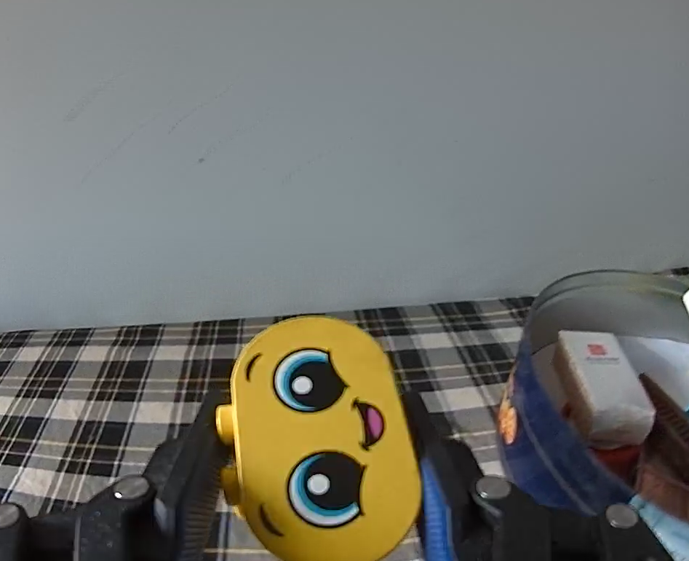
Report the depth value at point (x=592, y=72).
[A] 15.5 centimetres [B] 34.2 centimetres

B

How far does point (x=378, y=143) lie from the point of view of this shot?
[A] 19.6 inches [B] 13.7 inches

B

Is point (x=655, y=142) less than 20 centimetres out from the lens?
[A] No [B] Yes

A

